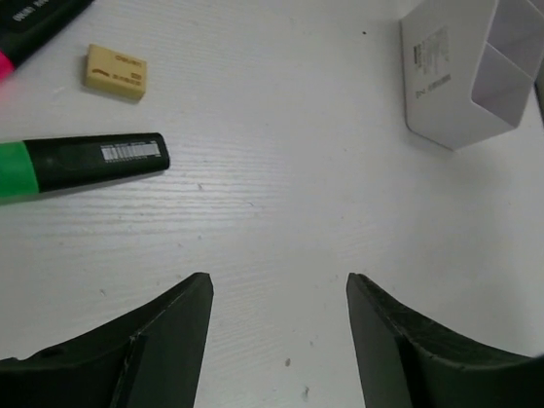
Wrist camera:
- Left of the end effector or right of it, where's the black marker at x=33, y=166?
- Left.
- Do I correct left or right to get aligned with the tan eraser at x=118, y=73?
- Left.
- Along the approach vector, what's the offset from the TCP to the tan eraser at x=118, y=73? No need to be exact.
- Approximately 135 mm.
